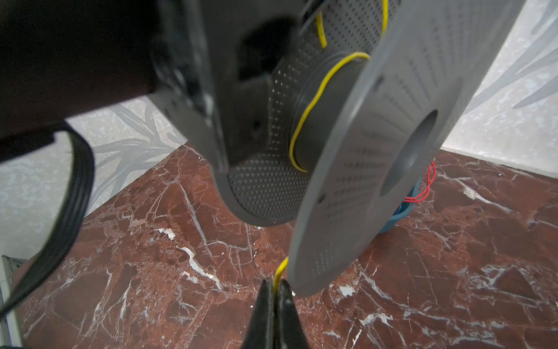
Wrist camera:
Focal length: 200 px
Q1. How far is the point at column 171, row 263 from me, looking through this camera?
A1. 0.356 metres

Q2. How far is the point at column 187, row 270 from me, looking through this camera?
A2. 0.342 metres

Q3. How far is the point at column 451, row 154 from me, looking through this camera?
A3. 0.426 metres

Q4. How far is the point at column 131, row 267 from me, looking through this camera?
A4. 0.362 metres

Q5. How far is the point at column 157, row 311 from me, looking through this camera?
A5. 0.308 metres

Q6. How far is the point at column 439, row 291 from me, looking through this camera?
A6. 0.273 metres

